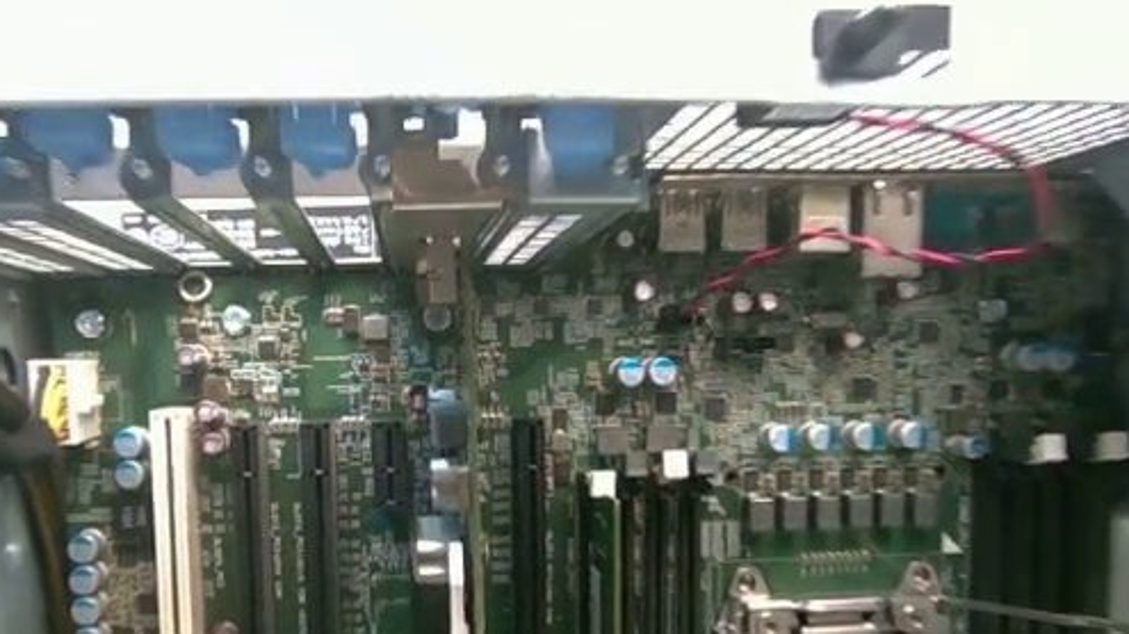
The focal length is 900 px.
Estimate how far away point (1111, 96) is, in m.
0.119
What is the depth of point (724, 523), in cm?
27.3
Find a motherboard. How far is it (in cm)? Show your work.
Pixel: (653, 468)
Edges: (67, 509), (970, 519)
Apparent span = sqrt((970 - 67)^2 + (519 - 509)^2) = 903 px
True span ≈ 27.4 cm
Distance from the camera = focal length * true span / apparent span = 900 * 27.4 / 903 = 27.3 cm
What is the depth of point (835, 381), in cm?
27.2
